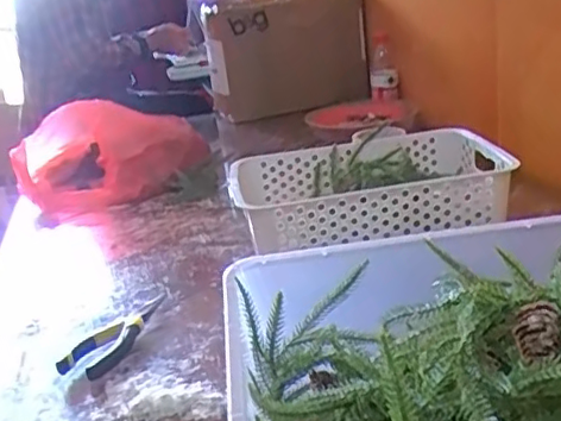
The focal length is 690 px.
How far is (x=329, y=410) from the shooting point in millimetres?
375

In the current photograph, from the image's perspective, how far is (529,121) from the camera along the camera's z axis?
1.16 m

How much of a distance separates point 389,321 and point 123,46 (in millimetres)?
2188

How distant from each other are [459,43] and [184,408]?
117.4 cm

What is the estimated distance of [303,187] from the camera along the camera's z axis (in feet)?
3.06

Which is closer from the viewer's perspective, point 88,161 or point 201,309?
point 201,309

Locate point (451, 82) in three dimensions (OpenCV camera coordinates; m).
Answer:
(0.385, -0.288, 1.564)

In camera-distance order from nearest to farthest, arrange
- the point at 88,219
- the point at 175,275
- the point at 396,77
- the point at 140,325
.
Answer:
the point at 140,325 → the point at 175,275 → the point at 88,219 → the point at 396,77

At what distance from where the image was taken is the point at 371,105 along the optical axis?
5.461 feet

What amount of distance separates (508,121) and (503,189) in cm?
44.5

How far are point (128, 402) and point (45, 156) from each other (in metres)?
0.88

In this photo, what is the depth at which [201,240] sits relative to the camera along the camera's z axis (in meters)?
0.99

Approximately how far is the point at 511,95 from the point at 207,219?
1.782ft

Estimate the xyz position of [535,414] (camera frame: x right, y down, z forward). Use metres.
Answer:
(0.113, 0.090, 0.306)

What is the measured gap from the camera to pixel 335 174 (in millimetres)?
919

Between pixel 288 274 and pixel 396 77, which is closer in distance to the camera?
pixel 288 274

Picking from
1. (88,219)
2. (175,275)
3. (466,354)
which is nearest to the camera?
(466,354)

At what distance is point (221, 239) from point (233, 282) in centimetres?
51.1

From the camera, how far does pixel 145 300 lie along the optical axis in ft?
2.71

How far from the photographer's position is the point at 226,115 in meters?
1.83

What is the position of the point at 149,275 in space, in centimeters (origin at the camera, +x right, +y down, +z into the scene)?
(-17.0, 8.4, 90.2)

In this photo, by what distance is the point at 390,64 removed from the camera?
162.3cm

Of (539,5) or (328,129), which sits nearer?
(539,5)
